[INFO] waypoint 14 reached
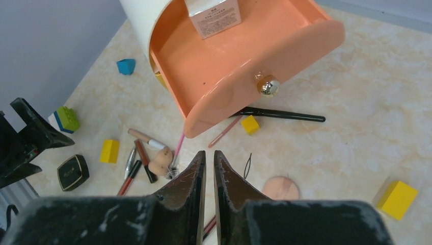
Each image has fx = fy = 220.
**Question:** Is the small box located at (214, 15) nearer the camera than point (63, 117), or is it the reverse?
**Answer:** small box located at (214, 15)

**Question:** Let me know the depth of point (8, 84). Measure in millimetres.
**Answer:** 528

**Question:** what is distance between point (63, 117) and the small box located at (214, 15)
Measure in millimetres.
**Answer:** 479

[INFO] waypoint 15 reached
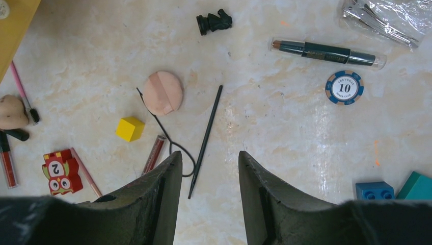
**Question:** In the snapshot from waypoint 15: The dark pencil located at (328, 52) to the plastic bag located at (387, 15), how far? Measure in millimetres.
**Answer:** 71

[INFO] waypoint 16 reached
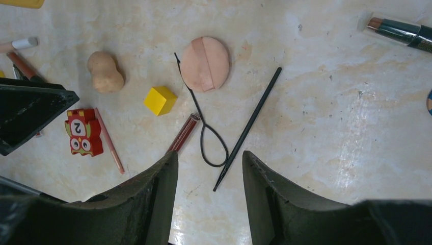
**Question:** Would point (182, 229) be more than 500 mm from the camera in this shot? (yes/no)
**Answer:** No

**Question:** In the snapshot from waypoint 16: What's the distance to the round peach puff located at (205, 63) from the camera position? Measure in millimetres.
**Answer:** 240

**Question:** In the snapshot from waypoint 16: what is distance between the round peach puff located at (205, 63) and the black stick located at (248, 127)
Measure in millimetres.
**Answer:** 84

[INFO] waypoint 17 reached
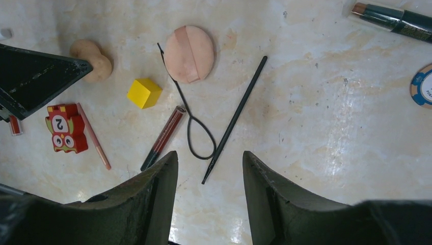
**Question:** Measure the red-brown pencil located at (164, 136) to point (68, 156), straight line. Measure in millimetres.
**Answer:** 192

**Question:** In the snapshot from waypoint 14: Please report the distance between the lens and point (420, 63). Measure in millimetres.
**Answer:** 372

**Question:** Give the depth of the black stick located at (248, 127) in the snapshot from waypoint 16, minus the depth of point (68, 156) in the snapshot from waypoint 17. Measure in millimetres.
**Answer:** -101

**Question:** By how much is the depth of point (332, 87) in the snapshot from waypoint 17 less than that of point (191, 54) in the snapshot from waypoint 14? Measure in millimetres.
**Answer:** 87

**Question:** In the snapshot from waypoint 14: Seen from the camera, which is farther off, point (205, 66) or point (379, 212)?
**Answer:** point (379, 212)

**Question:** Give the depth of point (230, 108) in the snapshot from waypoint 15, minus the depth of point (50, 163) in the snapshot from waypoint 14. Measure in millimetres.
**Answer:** -258

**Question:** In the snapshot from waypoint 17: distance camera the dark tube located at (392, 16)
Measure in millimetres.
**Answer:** 171

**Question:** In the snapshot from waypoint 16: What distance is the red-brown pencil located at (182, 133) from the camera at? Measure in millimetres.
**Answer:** 271

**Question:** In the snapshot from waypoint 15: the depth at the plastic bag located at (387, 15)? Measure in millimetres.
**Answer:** 234

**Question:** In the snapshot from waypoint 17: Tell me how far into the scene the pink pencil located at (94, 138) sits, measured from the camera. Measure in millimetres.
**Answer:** 317

